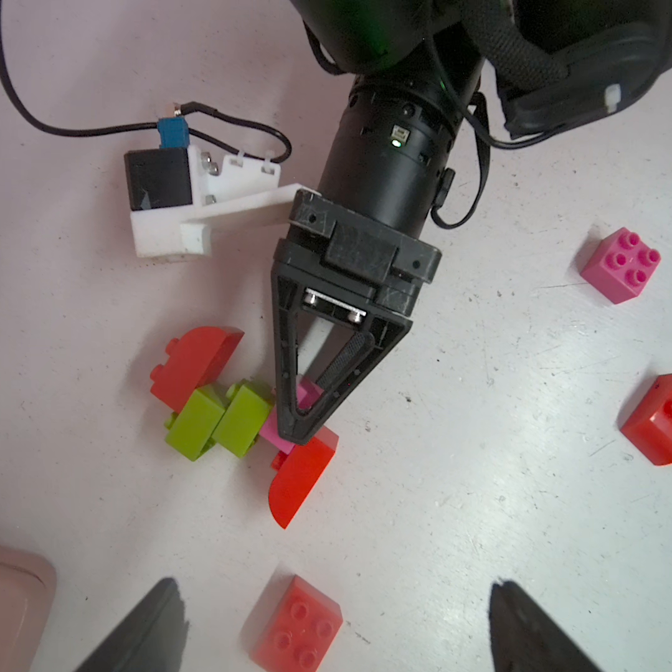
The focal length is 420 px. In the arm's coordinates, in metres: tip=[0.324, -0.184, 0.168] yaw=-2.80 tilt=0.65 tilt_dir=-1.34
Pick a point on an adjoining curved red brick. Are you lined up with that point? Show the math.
Adjoining curved red brick: at (302, 482)
Going straight down, the gripper lands at: (310, 508)
Error right in the image ≈ -0.005 m
Error up in the image ≈ 0.016 m
Image right, in the arm's axes = (cos(yaw), sin(yaw)) = (cos(-2.80), sin(-2.80)) = (-0.942, -0.335)
Image up, in the arm's axes = (-sin(yaw), cos(yaw)) = (0.335, -0.942)
Move = error right * image right + error up * image up = -0.005 * (-0.942, -0.335) + 0.016 * (0.335, -0.942) = (0.010, -0.013) m
Target = tip + move = (0.324, -0.184) + (0.010, -0.013) = (0.334, -0.197) m
Distance to move = sqrt(0.010^2 + (-0.013)^2) = 0.016 m
Lined up (within 0.02 m)? 0.016 < 0.02, so yes
